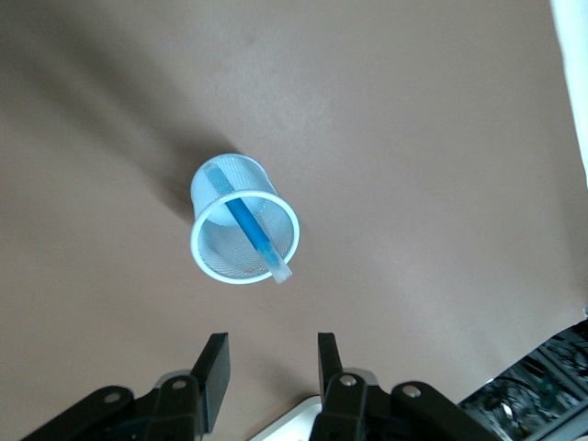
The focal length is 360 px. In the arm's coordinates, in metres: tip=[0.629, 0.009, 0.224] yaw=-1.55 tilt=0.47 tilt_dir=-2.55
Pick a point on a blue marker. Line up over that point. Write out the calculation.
Blue marker: at (246, 220)
Going straight down, the gripper lands at: (228, 198)
Error right in the image ≈ 0.012 m
Error up in the image ≈ -0.015 m
Image right, in the arm's axes = (cos(yaw), sin(yaw)) = (cos(-1.55), sin(-1.55)) = (0.021, -1.000)
Image up, in the arm's axes = (-sin(yaw), cos(yaw)) = (1.000, 0.021)
Move = error right · image right + error up · image up = 0.012 · (0.021, -1.000) + (-0.015) · (1.000, 0.021) = (-0.015, -0.012) m
New position = tip + move = (0.629, 0.009) + (-0.015, -0.012) = (0.614, -0.003) m
Distance to move = √((-0.015)² + (-0.012)²) = 0.019 m
Lined up to begin with (within 0.02 m)? 0.019 < 0.02, so yes
